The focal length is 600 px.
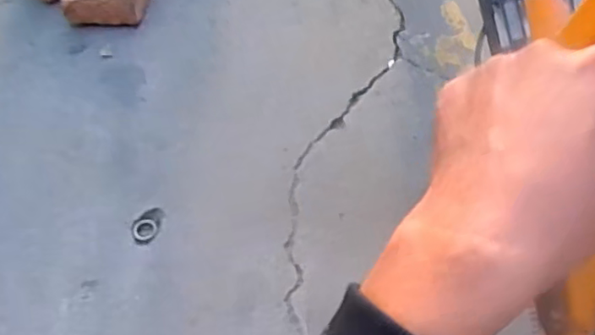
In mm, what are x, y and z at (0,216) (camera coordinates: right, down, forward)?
(-378, 63, 796)

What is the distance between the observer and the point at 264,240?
74.4cm

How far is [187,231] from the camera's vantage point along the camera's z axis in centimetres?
75.4

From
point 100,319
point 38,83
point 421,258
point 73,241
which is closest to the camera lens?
point 421,258

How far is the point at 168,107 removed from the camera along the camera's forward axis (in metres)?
0.865

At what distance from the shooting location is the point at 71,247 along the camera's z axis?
0.762m

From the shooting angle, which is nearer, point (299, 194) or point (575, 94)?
point (575, 94)

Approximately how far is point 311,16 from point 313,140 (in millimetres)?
236

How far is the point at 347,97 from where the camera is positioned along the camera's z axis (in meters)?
0.870

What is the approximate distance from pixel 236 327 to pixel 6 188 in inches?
14.39

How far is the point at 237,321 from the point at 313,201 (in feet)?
0.584

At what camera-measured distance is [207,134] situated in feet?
2.755

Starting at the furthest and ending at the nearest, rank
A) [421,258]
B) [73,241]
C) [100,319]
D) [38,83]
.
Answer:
[38,83]
[73,241]
[100,319]
[421,258]

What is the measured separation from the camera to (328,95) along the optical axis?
34.26 inches

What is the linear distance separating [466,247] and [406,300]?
2.8 cm

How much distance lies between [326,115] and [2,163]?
1.433ft

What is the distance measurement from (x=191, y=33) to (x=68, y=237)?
0.368 m

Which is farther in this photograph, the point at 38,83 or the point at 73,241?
the point at 38,83

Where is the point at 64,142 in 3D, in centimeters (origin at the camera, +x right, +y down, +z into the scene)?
(-31.1, -3.2, 83.4)

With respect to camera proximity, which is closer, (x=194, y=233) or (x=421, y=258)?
(x=421, y=258)

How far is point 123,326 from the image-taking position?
688 millimetres

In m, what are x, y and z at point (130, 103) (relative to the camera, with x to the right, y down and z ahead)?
(-0.235, -0.089, 0.877)

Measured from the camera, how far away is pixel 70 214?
2.606 feet
